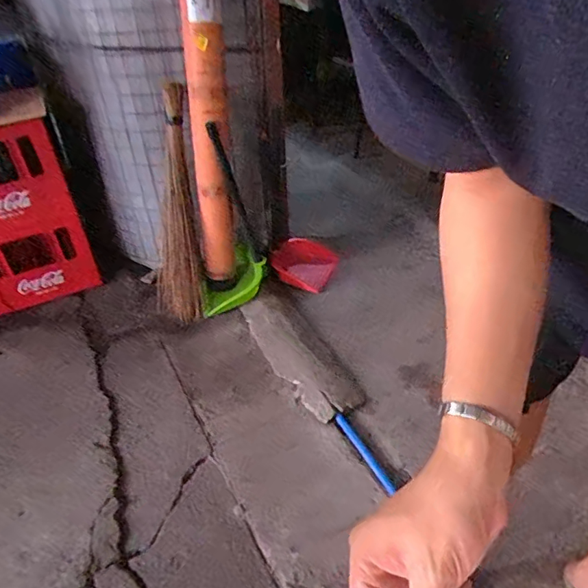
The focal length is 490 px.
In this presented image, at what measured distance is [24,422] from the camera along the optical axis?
140.6 centimetres

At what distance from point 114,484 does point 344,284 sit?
3.312 feet

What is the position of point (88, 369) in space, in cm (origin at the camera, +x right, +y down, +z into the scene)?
(-63.0, 23.2, 149.0)

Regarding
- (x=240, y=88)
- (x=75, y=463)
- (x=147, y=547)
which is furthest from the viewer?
(x=240, y=88)

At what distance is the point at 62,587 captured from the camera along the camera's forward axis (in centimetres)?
100.6

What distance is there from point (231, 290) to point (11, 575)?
3.216 ft

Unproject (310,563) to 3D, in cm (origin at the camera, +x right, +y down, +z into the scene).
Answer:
(3.4, 56.2, 101.1)

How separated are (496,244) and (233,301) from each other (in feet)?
4.429

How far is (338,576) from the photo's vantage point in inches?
39.02

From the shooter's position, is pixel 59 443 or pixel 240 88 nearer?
pixel 59 443

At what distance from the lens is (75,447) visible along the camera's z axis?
123.5 centimetres

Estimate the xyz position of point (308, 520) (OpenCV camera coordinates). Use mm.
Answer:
(32, 511, 1096)

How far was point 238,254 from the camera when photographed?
1690 mm

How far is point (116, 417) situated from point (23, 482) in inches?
10.22

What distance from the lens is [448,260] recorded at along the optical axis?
394 millimetres

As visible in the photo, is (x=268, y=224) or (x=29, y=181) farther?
(x=268, y=224)

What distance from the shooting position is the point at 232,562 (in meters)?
1.029

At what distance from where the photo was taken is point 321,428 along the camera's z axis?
1.265 m

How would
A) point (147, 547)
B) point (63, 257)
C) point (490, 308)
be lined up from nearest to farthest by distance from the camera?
point (490, 308) < point (147, 547) < point (63, 257)

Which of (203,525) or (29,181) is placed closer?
(203,525)

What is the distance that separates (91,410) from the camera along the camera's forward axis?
1475 millimetres

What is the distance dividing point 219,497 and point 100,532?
0.269 m

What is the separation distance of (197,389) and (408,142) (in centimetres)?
114.4
